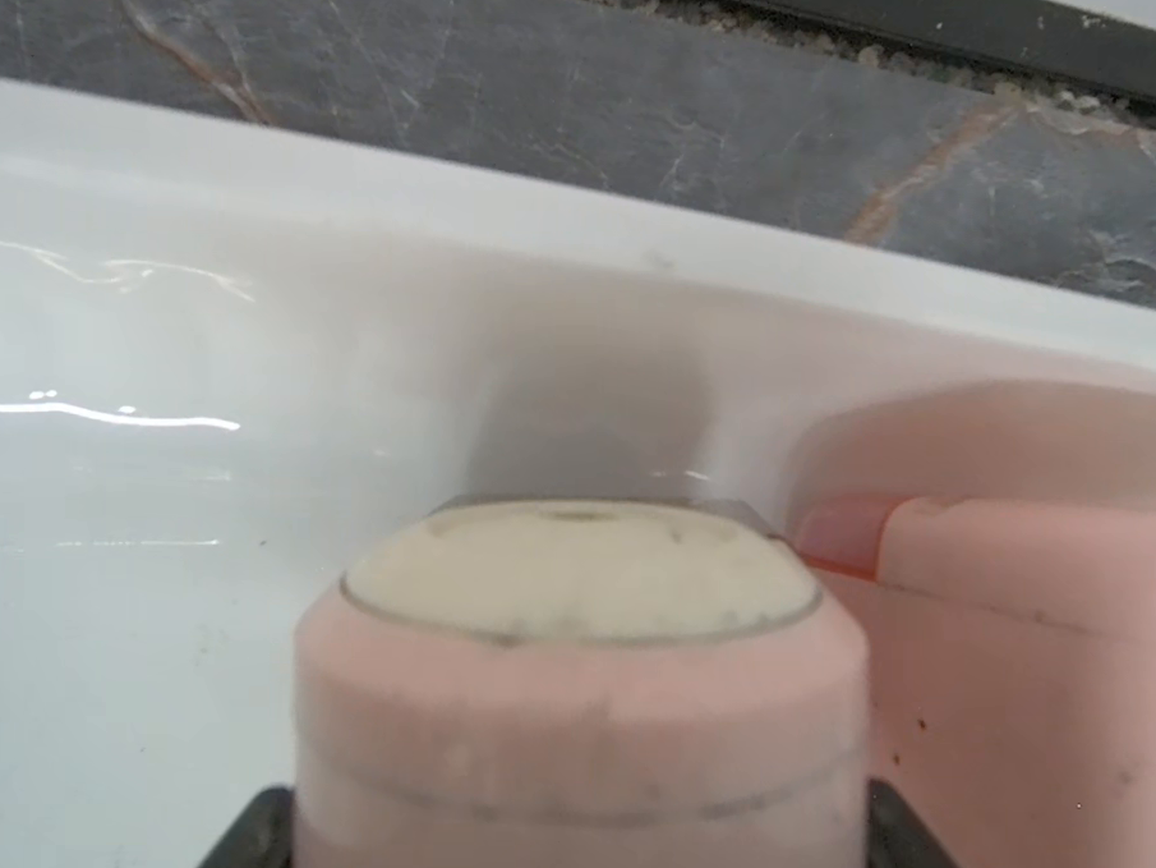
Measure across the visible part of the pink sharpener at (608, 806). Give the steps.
Real size ≈ 4.9 cm
Edges: (295, 804), (865, 809)
Apparent size = sqrt((865 - 295)^2 + (809 - 804)^2) = 570 px
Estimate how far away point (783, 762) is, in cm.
6.9
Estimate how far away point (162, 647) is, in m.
0.136
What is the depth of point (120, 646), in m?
0.134
